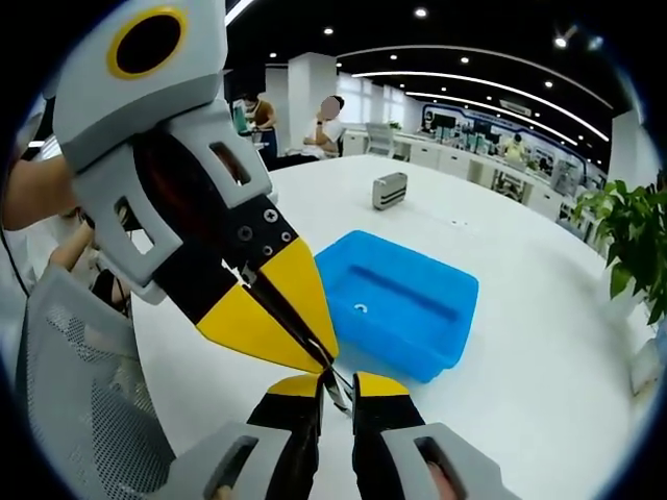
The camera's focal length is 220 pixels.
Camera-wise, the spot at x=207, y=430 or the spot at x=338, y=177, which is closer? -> The spot at x=207, y=430 is closest.
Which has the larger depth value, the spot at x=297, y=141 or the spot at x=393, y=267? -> Farther: the spot at x=297, y=141
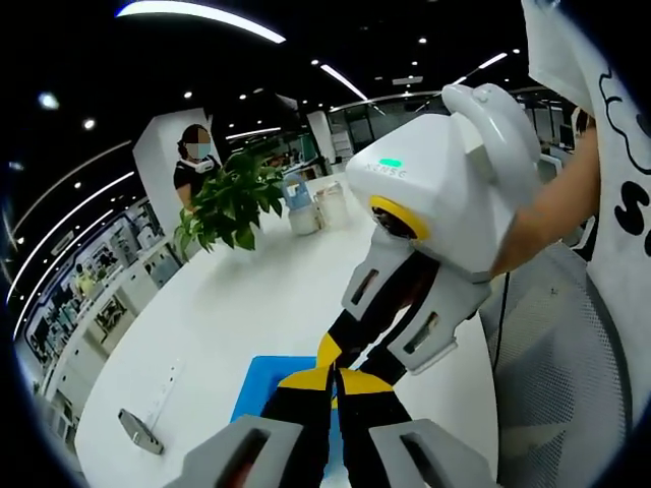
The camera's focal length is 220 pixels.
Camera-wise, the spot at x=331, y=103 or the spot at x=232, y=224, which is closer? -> The spot at x=232, y=224 is closest.
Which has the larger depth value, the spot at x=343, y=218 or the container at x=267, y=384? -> Farther: the spot at x=343, y=218
